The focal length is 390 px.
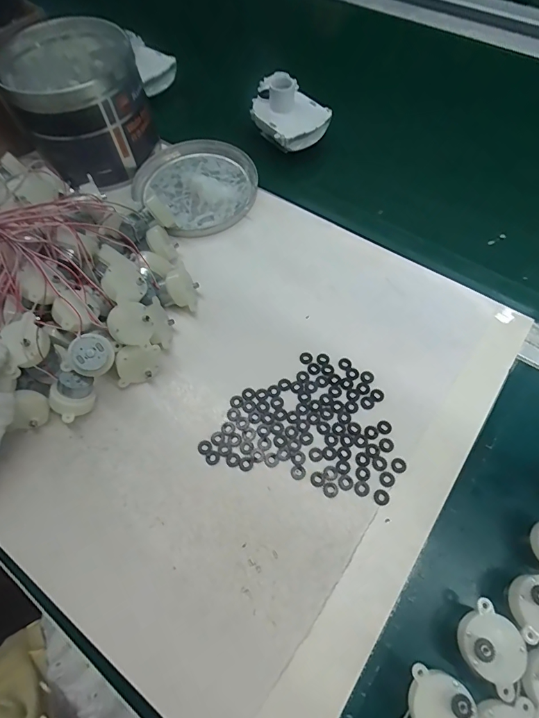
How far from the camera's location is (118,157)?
1.330ft

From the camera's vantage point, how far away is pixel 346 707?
22.5 centimetres

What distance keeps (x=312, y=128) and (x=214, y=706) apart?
0.500 metres

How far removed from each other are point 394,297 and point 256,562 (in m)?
0.246

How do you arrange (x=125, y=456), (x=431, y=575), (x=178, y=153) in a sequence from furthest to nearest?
1. (x=178, y=153)
2. (x=125, y=456)
3. (x=431, y=575)

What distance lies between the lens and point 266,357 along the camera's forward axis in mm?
325

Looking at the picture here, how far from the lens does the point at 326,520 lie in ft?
0.883

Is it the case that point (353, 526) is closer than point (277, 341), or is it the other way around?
point (353, 526)

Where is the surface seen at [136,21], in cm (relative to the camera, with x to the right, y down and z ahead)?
(-17.0, -43.3, 49.7)

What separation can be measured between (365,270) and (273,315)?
0.102 metres

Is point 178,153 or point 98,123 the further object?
point 178,153

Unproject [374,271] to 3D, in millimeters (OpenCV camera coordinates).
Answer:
(99, -82, 366)

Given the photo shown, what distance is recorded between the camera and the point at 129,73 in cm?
36.4

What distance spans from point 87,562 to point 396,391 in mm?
254

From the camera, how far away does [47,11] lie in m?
0.401

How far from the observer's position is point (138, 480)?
285mm

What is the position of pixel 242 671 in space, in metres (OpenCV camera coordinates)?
(-0.017, 0.189, 0.234)

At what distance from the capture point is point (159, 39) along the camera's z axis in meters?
0.546

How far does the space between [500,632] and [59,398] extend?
0.318 meters

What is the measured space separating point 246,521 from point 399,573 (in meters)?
0.106

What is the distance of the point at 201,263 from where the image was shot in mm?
371

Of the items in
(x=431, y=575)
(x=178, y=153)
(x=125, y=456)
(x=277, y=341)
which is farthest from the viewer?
(x=178, y=153)

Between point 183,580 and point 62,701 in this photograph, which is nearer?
point 183,580
